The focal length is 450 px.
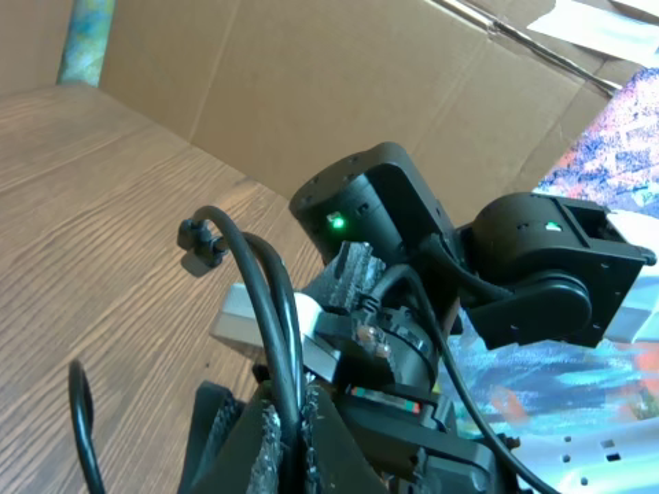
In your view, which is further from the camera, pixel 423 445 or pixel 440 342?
pixel 440 342

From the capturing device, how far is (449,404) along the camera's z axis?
196mm

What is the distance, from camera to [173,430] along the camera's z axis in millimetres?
419

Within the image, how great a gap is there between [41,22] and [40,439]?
65.3cm

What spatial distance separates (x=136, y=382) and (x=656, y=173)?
2.781 ft

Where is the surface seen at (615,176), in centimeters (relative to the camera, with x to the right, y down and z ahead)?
(48.2, -12.0, 78.5)

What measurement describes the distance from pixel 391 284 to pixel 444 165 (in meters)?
0.66

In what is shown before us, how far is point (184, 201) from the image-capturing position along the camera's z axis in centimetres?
71.2

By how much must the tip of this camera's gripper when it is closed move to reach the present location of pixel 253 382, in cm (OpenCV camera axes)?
(-8.1, 12.3, 41.7)

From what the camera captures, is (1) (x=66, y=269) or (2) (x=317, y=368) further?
(1) (x=66, y=269)

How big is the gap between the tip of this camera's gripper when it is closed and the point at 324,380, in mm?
86

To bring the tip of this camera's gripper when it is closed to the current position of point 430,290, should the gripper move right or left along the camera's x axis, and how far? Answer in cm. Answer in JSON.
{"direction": "right", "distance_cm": 6.3}

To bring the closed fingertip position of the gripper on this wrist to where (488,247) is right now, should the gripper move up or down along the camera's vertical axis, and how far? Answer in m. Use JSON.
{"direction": "up", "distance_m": 0.034}

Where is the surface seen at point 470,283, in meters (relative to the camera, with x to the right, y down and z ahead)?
(0.071, 0.019, 0.234)

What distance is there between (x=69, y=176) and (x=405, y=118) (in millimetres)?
542

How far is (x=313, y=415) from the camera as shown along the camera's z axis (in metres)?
0.08

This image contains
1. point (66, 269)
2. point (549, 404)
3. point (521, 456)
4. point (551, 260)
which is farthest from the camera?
point (549, 404)

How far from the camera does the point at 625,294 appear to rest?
0.760ft

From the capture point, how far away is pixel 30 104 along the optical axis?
698mm

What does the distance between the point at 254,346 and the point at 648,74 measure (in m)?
0.81

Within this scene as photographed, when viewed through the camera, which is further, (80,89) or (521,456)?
(80,89)

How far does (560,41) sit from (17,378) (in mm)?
816

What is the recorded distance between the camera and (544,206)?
0.26 m

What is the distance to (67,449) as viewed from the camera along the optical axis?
0.36m

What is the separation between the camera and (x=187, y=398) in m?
0.45

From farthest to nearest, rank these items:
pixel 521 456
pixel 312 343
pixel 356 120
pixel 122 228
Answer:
pixel 356 120 → pixel 122 228 → pixel 521 456 → pixel 312 343

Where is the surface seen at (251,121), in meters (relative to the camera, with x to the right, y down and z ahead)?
(-0.146, -0.235, 0.828)
